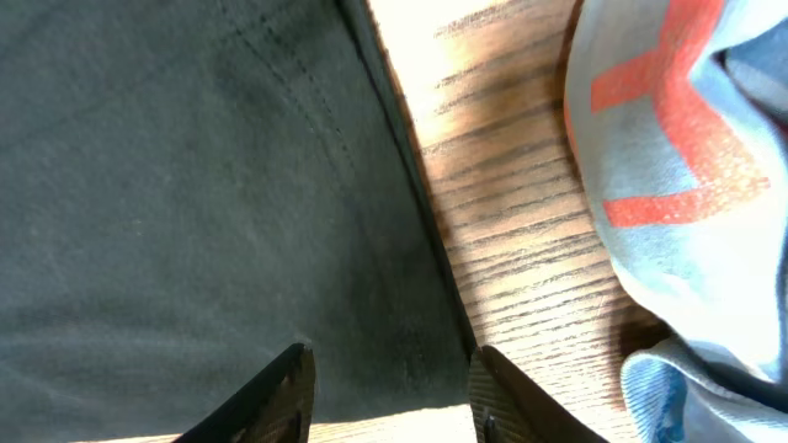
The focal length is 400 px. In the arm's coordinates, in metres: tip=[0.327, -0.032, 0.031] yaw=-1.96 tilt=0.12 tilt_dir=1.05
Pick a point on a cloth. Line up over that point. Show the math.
Cloth: pixel (677, 79)
Where the gripper would land: (405, 277)
Offset right in the image ≈ 0.043 m
Offset up in the image ≈ 0.066 m
Image right, in the arm's axes = (cos(yaw), sin(yaw)) = (cos(-1.96), sin(-1.96)) = (-0.379, -0.925)
Image up, in the arm's axes = (-sin(yaw), cos(yaw)) = (0.925, -0.379)
Move = offset right × image right + offset up × image up = 0.043 × (-0.379, -0.925) + 0.066 × (0.925, -0.379) = (0.045, -0.065) m
Goal = tip + move = (0.327, -0.032) + (0.045, -0.065) = (0.372, -0.097) m
Length of the move = √(0.045² + (-0.065)²) = 0.079 m
Already lined up (within 0.02 m)? 0.079 ≥ 0.02, so no
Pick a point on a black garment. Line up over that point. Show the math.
Black garment: pixel (217, 234)
Where the gripper would land: (405, 277)
Offset right in the image ≈ -0.065 m
Offset up in the image ≈ 0.010 m
Image right, in the arm's axes = (cos(yaw), sin(yaw)) = (cos(-1.96), sin(-1.96)) = (-0.379, -0.925)
Image up, in the arm's axes = (-sin(yaw), cos(yaw)) = (0.925, -0.379)
Move = offset right × image right + offset up × image up = -0.065 × (-0.379, -0.925) + 0.010 × (0.925, -0.379) = (0.034, 0.056) m
Goal = tip + move = (0.327, -0.032) + (0.034, 0.056) = (0.361, 0.024) m
Length of the move = √(0.034² + 0.056²) = 0.066 m
Already lined up (within 0.02 m)? 0.066 ≥ 0.02, so no
